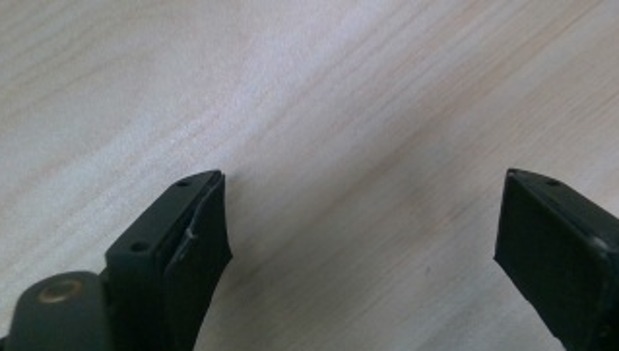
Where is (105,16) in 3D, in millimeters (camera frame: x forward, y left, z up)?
(109, 52, 41)

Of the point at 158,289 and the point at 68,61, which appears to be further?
the point at 68,61

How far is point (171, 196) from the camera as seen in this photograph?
0.268ft

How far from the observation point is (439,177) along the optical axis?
117 mm

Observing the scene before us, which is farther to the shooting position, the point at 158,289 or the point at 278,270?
the point at 278,270

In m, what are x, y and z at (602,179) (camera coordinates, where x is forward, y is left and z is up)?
(0.123, -0.088, -0.001)

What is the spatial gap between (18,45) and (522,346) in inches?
6.22

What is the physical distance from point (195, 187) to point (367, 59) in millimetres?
61

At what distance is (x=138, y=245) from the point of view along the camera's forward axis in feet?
0.221

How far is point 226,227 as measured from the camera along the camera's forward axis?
110 millimetres

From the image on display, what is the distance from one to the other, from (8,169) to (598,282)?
129 mm

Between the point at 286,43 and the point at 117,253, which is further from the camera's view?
the point at 286,43

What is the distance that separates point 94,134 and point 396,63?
82 millimetres

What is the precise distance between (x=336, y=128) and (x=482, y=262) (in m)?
0.056

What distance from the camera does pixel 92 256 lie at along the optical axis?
0.108 m

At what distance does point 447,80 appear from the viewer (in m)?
0.118

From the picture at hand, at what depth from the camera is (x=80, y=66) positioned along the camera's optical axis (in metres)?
0.108

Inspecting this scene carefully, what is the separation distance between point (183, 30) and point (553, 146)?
10.9 centimetres

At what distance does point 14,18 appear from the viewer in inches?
4.21

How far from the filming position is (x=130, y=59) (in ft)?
0.359

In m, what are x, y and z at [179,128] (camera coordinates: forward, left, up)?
(0.111, 0.034, 0.012)
